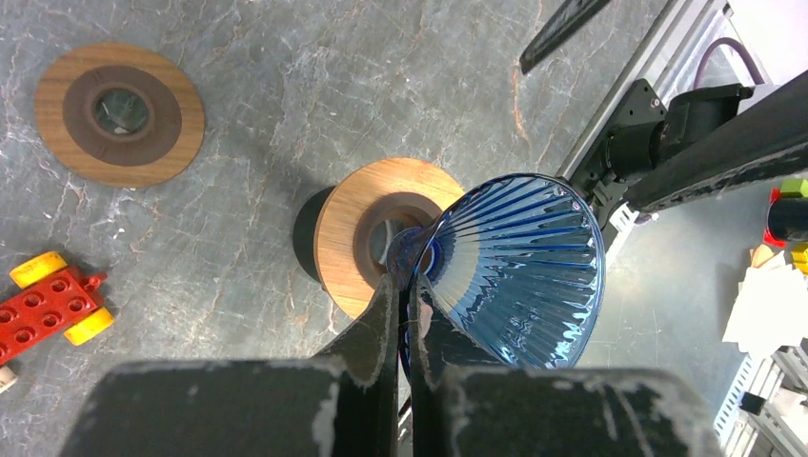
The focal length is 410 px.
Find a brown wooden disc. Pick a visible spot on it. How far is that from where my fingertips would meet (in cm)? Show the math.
Where the fingertips would meet: pixel (405, 281), depth ~ 14.9 cm
Brown wooden disc: pixel (138, 159), depth ~ 28.9 cm
Ahead = object depth - fingertip depth = 28.9 - 14.9 = 14.0 cm
Right of the fingertips ~ -19.0 cm
Down from the fingertips ~ -6.8 cm
Total distance = sqrt(ahead**2 + right**2 + down**2) = sqrt(14.0**2 + (-19.0)**2 + (-6.8)**2) = 24.6 cm
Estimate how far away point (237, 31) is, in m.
0.324
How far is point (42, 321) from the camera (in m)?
0.259
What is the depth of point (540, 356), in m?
0.177
